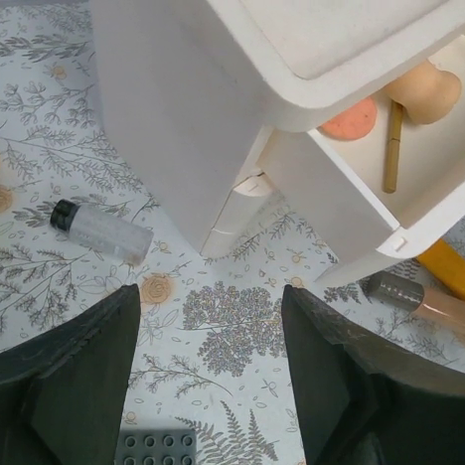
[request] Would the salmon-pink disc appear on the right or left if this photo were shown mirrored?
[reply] left
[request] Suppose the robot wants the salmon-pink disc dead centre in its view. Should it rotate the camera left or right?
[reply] right
